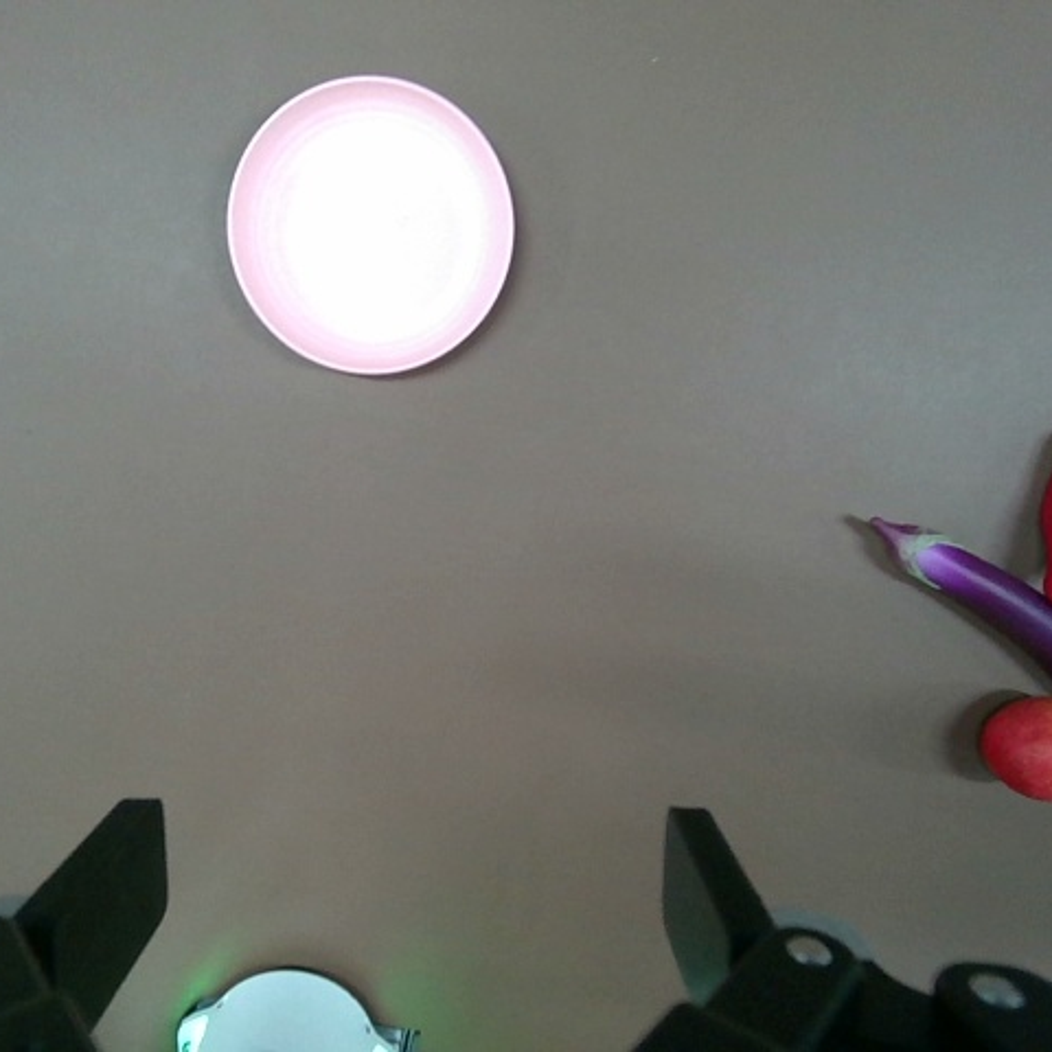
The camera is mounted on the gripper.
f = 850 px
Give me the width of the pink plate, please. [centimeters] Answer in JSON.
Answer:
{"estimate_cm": 19.7}
